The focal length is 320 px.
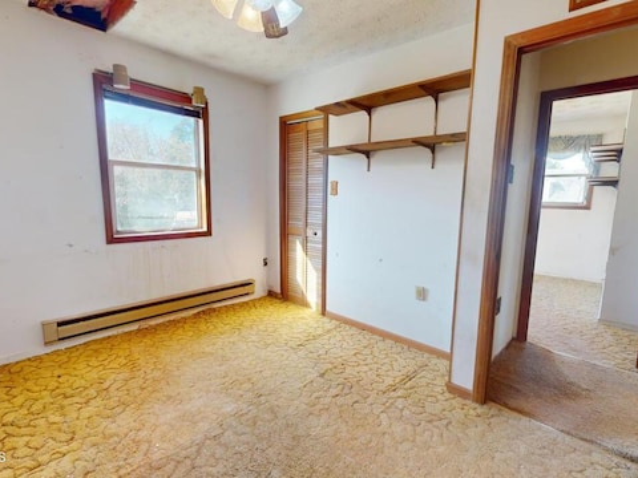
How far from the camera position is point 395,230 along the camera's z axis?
265 centimetres

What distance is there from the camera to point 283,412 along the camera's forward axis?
1.81 meters

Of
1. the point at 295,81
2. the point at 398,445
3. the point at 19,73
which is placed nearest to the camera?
the point at 398,445

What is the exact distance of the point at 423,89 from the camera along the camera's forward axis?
7.35ft

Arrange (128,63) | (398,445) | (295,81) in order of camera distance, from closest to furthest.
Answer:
(398,445), (128,63), (295,81)

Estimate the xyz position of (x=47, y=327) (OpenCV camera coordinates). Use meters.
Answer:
(-1.97, 0.64, 2.44)

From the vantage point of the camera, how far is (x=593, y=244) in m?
4.56

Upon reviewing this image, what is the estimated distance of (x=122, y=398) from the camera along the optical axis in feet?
6.34

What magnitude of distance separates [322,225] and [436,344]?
1492mm

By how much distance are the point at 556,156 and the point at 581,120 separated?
0.57 meters

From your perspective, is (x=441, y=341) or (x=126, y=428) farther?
(x=441, y=341)

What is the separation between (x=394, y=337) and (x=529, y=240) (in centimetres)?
133

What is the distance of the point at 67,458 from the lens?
1.50 m

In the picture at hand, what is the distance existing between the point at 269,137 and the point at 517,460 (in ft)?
11.1

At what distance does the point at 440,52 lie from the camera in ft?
7.53

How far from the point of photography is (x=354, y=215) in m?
2.93

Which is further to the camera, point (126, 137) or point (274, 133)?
point (274, 133)

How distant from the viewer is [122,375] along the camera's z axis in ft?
7.18

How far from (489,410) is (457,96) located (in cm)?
201

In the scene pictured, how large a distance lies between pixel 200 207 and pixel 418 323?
230 centimetres

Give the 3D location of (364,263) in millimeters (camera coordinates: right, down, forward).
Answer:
(419, 220, 2901)

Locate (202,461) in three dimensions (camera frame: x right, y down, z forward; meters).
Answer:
(-0.52, 1.00, 1.49)

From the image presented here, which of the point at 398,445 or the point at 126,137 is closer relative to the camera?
the point at 398,445
